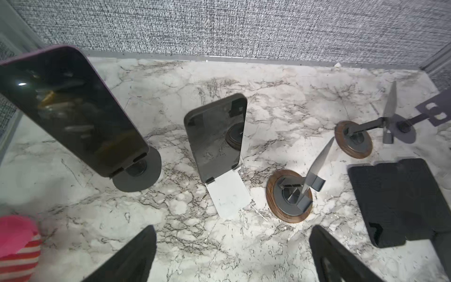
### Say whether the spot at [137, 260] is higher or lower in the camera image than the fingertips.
Lower.

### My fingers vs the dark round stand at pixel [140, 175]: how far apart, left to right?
Left 165 millimeters.

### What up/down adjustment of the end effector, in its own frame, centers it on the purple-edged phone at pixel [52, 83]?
Up 69 millimeters.

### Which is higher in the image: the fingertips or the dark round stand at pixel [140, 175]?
The dark round stand at pixel [140, 175].

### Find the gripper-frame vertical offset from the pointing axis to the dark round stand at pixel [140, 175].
Down 88 millimeters.

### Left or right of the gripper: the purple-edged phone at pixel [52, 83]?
Left.

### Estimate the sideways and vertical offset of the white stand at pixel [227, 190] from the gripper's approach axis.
Left 5 millimeters, down 115 millimeters.

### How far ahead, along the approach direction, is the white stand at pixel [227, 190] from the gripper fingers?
Roughly 165 millimeters.

